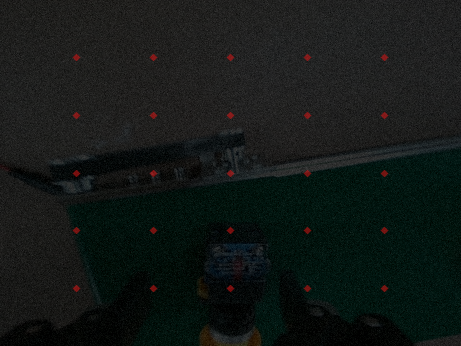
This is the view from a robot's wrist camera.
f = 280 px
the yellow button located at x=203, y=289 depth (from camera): 16.6 cm.
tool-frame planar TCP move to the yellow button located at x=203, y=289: 0.7 cm to the left, 0.6 cm down.
